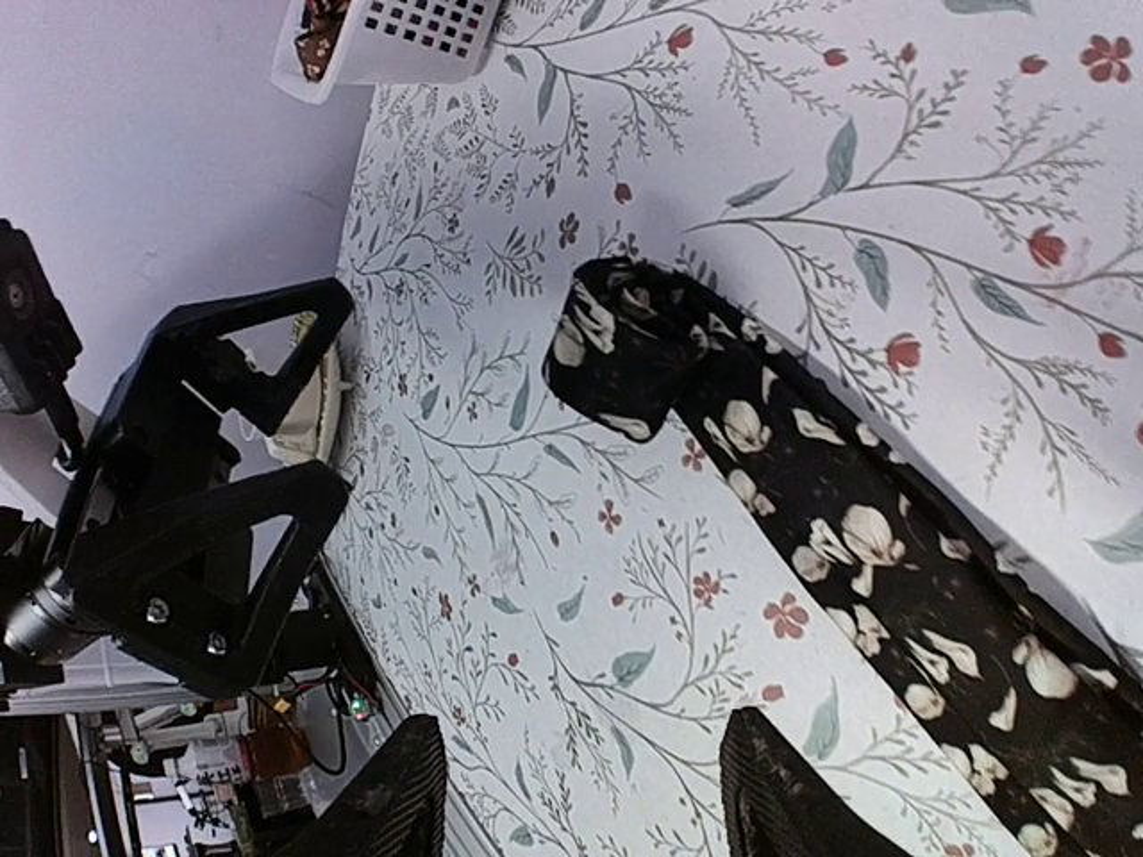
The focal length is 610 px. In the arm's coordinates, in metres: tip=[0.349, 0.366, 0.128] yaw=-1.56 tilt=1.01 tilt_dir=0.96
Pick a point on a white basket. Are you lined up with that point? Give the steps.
White basket: pixel (395, 40)
Spot straight below the gripper: (868, 613)
Gap right in the picture: about -0.207 m
Gap up in the picture: about 0.295 m
Picture right, in the arm's axes = (cos(yaw), sin(yaw)) = (cos(-1.56), sin(-1.56)) = (0.011, -1.000)
Picture up, in the arm's axes = (-sin(yaw), cos(yaw)) = (1.000, 0.011)
Move = gap right * picture right + gap up * picture up = -0.207 * (0.011, -1.000) + 0.295 * (1.000, 0.011) = (0.293, 0.210) m
Goal = tip + move = (0.349, 0.366) + (0.293, 0.210) = (0.642, 0.576) m
Length of the move = sqrt(0.293^2 + 0.210^2) = 0.360 m
Lined up (within 0.02 m)? 0.360 >= 0.02, so no
